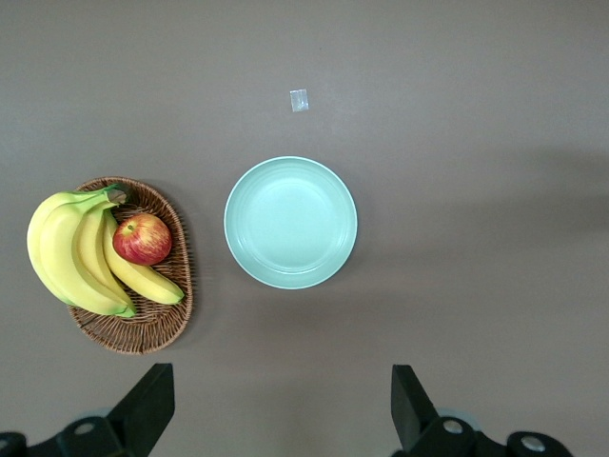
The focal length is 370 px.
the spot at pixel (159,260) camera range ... 540 millimeters.
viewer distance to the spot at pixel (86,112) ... 559 millimeters.
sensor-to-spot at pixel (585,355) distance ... 581 millimeters.
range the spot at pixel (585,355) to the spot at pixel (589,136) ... 340 millimeters.
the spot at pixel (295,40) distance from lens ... 528 millimeters.
